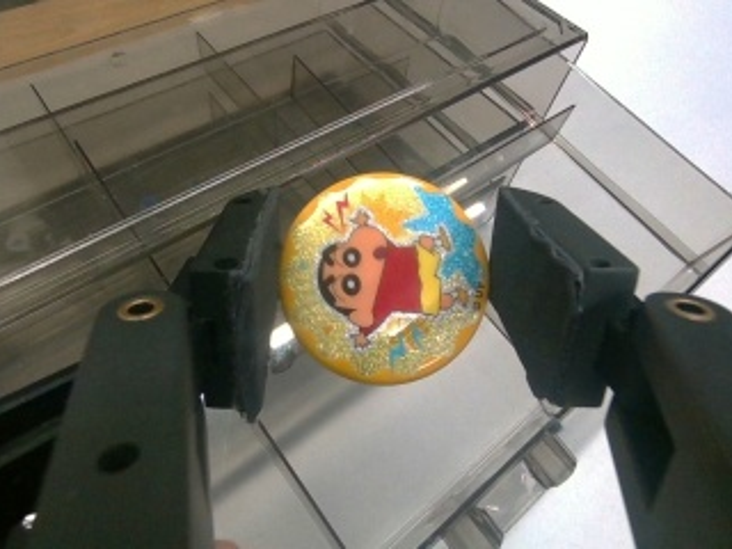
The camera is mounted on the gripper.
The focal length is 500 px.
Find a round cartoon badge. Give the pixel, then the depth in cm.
385,277, 10 centimeters

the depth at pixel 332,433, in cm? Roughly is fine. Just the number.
19

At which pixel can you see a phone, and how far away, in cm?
Phone not found

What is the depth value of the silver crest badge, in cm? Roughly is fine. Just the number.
Can't see any silver crest badge

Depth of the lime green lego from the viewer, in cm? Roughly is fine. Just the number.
Lime green lego not found

